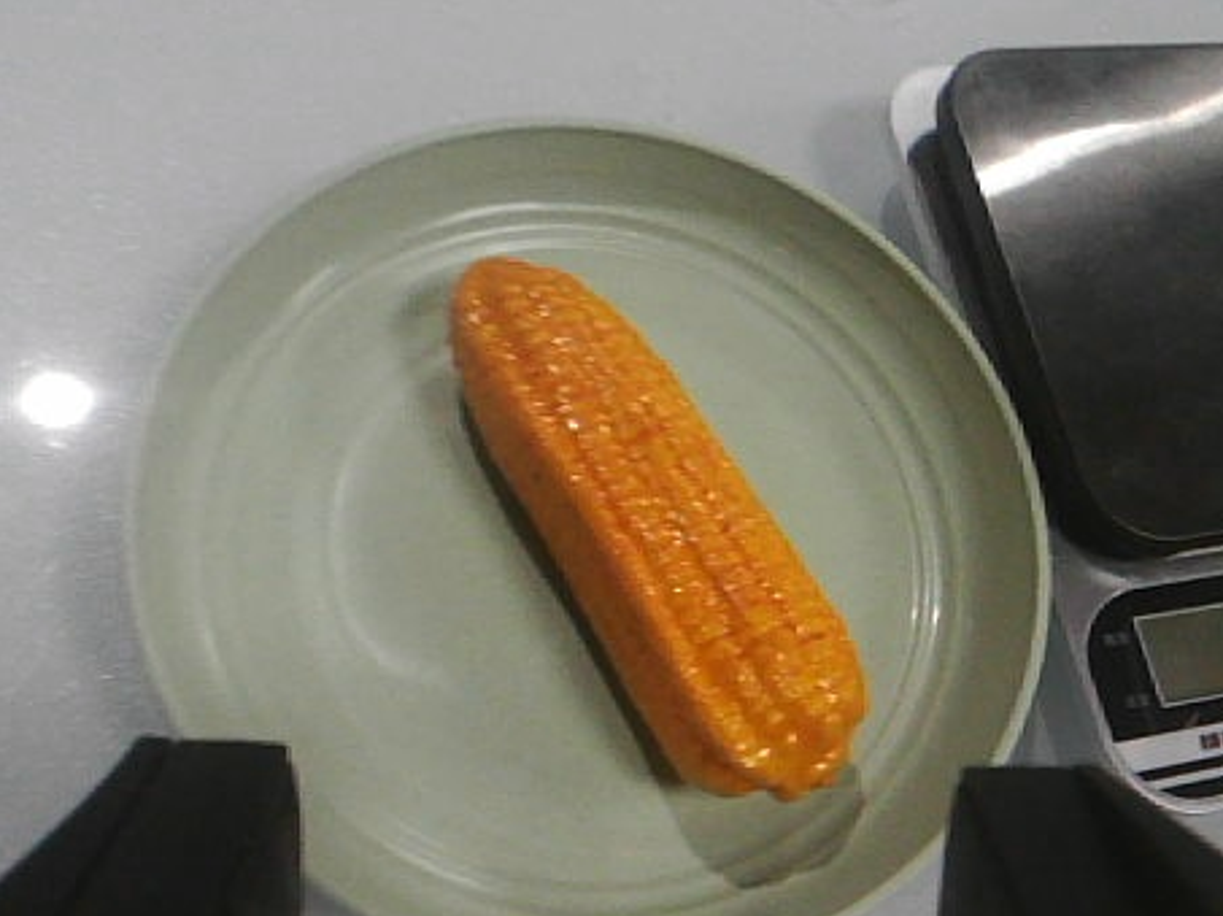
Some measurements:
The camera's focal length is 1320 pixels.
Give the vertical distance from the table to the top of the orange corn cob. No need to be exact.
Around 5 centimetres.
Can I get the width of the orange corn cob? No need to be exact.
Around 4 centimetres.
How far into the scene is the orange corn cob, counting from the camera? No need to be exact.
Around 26 centimetres.
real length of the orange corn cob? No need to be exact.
Around 13 centimetres.
